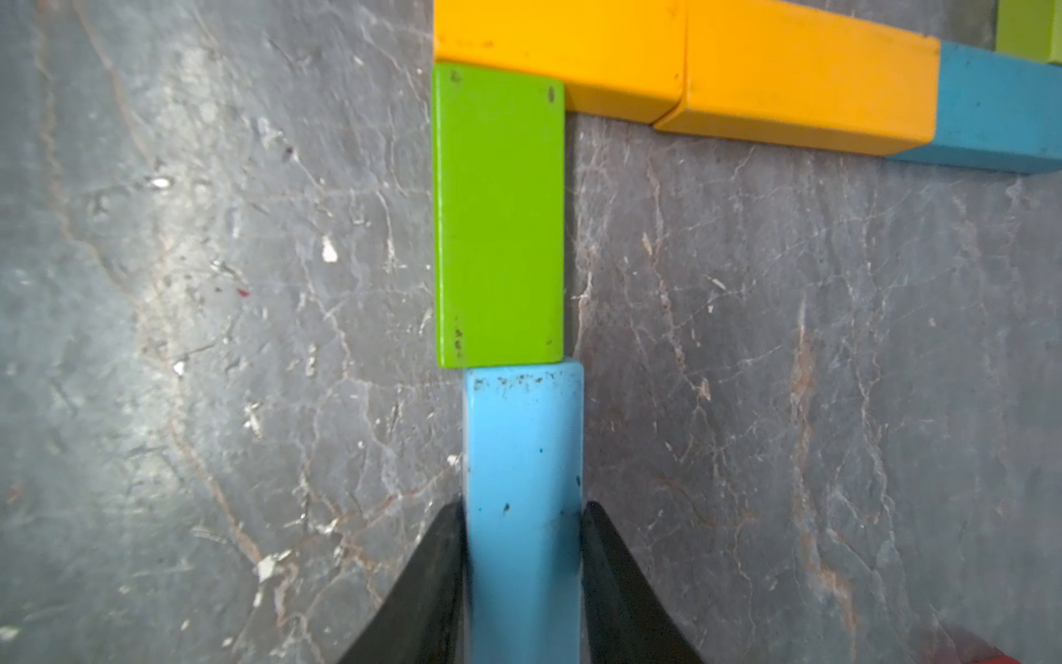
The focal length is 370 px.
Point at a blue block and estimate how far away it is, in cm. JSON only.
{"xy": [521, 402], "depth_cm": 8.4}
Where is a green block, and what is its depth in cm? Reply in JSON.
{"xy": [495, 112], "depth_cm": 8.1}
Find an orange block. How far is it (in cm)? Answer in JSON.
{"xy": [610, 47], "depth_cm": 8.7}
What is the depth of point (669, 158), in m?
0.109
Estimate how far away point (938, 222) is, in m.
0.140
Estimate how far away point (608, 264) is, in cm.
10.6
